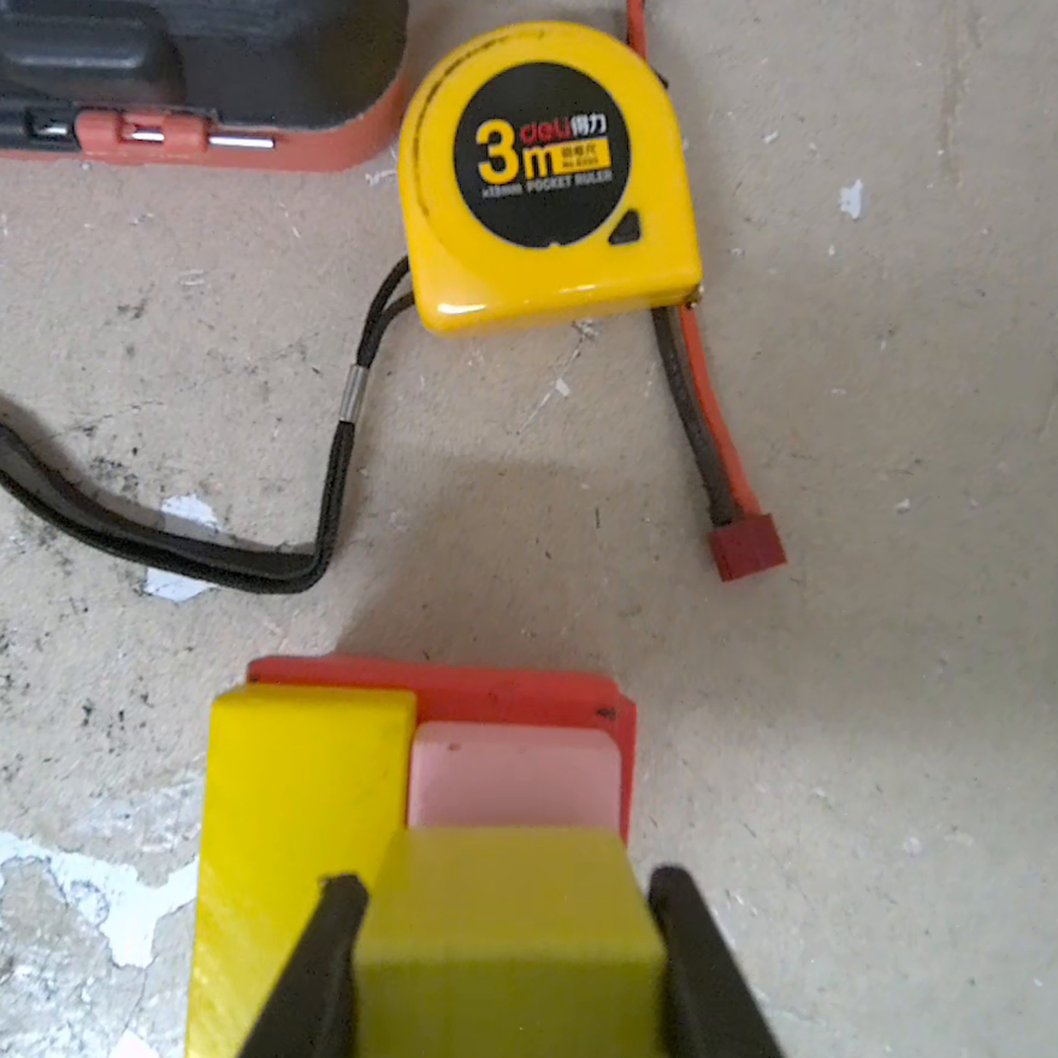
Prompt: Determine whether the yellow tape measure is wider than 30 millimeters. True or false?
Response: True.

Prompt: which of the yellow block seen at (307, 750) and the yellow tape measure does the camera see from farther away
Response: yellow tape measure

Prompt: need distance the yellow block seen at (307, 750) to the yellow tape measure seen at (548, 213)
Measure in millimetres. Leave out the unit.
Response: 101

